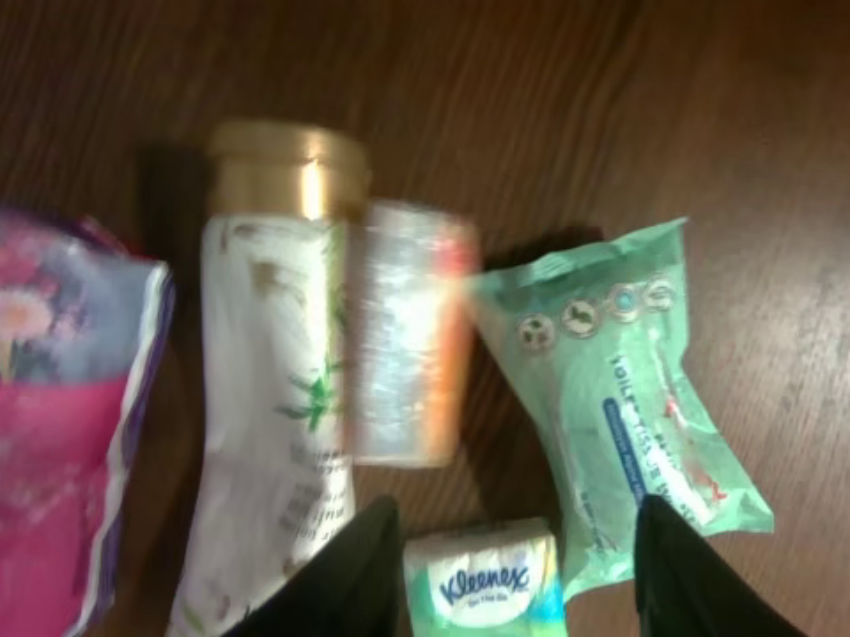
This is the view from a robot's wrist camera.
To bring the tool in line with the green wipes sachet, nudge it right.
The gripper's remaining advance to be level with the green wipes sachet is 92 mm.
